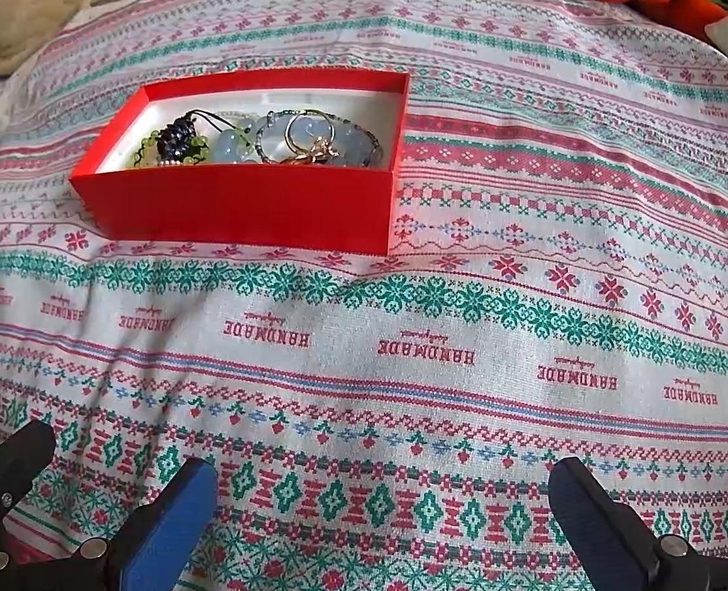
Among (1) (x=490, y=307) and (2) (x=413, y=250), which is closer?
(1) (x=490, y=307)

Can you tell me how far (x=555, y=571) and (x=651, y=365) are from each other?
0.112 meters

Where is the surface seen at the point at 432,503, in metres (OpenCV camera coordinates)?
(0.024, 0.074, 0.129)

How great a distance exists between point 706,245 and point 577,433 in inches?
7.02

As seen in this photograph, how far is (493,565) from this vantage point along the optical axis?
0.369ft

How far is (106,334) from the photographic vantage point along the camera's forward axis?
183mm

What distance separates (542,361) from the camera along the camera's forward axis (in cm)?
16.5

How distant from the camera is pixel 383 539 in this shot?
0.119 meters

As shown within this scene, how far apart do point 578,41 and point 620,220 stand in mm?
265

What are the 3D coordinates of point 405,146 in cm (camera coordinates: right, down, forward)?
(2.6, -9.9, 25.2)

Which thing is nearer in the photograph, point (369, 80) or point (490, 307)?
point (490, 307)

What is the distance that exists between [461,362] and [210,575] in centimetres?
13.3

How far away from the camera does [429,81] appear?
0.274 m

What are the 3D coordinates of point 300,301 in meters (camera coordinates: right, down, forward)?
(-0.029, 0.002, 0.180)

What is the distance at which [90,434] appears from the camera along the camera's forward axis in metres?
0.148

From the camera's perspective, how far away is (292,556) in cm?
11.8

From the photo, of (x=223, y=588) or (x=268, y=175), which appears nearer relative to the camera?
(x=223, y=588)

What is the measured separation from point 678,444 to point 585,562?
0.397ft

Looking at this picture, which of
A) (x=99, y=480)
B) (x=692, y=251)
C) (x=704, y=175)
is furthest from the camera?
(x=704, y=175)

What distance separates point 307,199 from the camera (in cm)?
17.9

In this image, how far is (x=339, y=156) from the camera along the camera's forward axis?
0.630 feet

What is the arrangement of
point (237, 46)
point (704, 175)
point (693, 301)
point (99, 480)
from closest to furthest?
point (99, 480)
point (693, 301)
point (704, 175)
point (237, 46)

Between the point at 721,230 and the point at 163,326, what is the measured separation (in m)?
0.370
